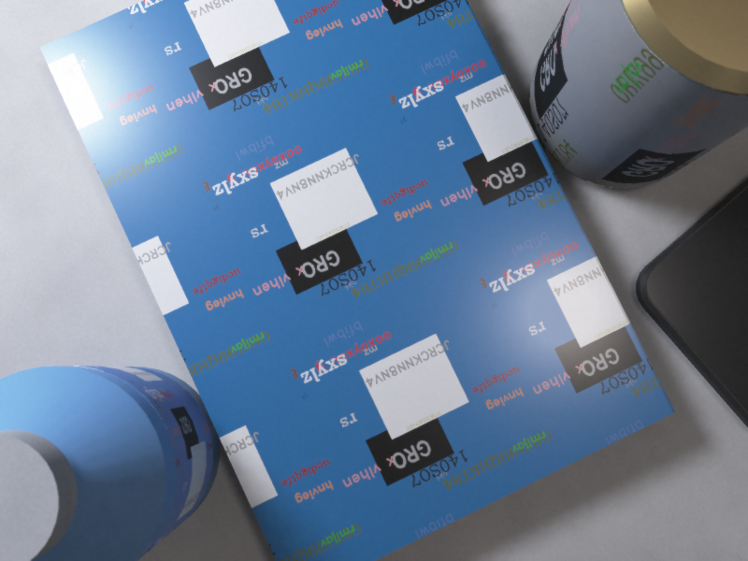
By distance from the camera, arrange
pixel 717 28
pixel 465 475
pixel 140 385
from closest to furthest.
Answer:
1. pixel 717 28
2. pixel 140 385
3. pixel 465 475

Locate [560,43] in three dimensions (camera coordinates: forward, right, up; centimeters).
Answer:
(28.2, 5.7, 7.2)

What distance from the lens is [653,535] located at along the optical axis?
1.065 feet

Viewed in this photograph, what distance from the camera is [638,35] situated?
221mm

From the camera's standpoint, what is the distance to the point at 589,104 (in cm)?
27.3

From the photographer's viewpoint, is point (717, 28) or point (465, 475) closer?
point (717, 28)

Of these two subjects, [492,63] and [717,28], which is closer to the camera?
[717,28]

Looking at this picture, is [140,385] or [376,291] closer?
[140,385]

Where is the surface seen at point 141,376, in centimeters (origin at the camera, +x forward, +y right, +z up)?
(28.0, -7.0, -2.9)

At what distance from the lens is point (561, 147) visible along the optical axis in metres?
0.32

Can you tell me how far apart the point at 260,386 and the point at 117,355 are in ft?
0.19

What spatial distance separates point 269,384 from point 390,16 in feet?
0.44

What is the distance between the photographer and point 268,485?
1.003ft

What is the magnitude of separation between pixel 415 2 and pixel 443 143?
5.1 centimetres

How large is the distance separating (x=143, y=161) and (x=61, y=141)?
0.04 m

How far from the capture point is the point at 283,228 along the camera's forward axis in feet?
1.03

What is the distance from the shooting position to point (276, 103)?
1.044ft

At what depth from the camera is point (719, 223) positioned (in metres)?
0.33

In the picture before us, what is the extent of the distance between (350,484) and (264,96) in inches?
5.30

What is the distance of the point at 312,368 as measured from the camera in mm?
310

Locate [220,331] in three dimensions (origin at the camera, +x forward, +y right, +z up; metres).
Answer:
(0.310, -0.052, -0.017)

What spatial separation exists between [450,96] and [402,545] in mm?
152

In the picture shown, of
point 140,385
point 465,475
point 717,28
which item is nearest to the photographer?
point 717,28
